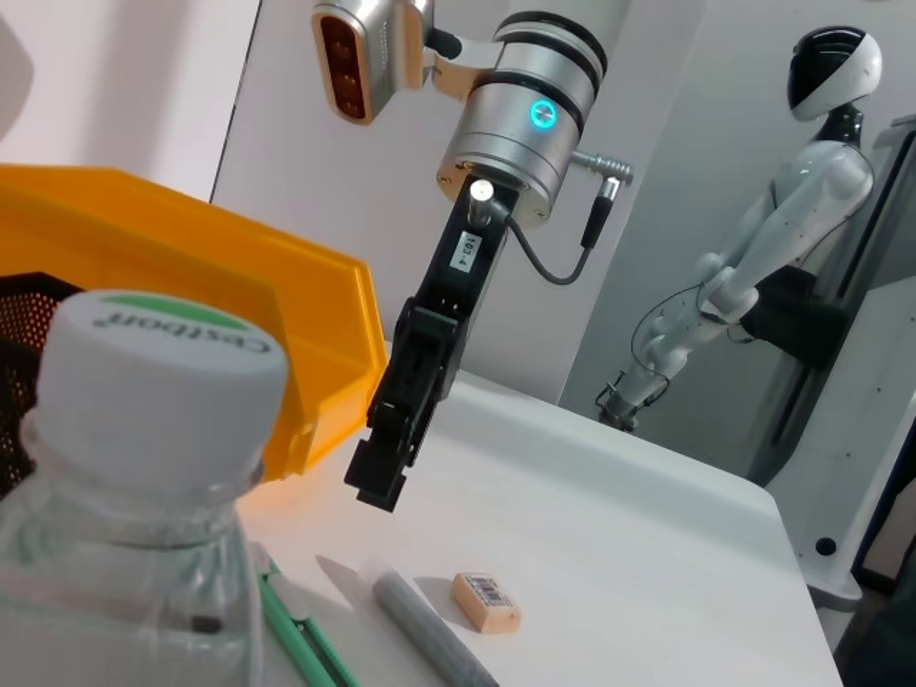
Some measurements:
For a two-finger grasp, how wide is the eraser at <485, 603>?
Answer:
Approx. 2.2 centimetres.
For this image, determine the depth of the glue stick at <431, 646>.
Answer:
Approx. 37.5 centimetres.
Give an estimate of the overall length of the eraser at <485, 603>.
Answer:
Approx. 3.6 centimetres.
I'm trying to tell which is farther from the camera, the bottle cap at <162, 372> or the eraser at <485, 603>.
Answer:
The eraser.
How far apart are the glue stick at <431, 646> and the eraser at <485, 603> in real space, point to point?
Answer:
Approx. 4.6 centimetres.
